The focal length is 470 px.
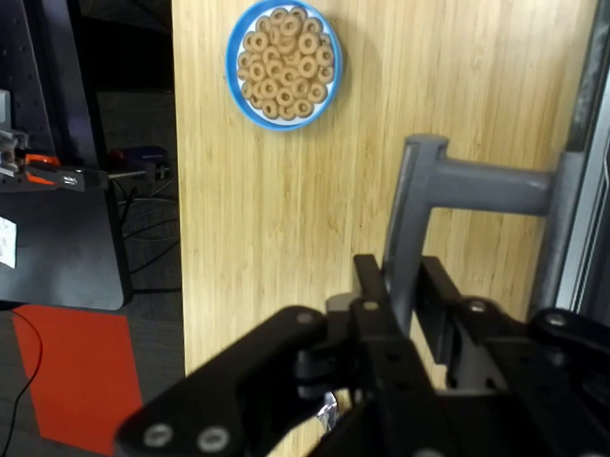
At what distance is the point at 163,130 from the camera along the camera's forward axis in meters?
1.267

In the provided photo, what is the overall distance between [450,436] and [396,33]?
1.122 feet

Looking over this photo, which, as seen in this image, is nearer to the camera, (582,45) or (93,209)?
(582,45)

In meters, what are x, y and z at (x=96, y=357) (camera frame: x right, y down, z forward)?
(-0.714, 0.445, 1.620)

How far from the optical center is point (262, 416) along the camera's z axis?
0.103 metres

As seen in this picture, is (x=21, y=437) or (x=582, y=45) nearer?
(x=582, y=45)

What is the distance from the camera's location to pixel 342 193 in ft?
1.341

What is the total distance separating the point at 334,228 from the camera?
1.379ft

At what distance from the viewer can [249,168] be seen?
444 millimetres

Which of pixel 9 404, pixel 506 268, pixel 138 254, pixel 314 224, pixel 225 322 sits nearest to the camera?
pixel 506 268

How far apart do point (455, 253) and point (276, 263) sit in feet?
0.559

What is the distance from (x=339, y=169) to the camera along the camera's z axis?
0.405 meters

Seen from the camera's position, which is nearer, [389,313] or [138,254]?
[389,313]

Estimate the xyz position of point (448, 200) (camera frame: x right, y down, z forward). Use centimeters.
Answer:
(4.8, -1.0, 15.7)

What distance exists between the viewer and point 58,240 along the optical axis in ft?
1.711

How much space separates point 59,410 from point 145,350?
1.868ft

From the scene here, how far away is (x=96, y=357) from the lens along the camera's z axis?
63.79 inches

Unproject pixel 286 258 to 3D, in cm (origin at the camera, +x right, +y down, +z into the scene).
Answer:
(-1.7, 2.9, 44.9)

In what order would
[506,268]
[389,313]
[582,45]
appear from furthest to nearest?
[506,268] → [582,45] → [389,313]

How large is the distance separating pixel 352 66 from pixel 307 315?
11.95 inches

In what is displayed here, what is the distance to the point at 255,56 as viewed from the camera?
375 mm

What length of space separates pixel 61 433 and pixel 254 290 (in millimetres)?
1760

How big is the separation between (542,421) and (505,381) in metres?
0.015
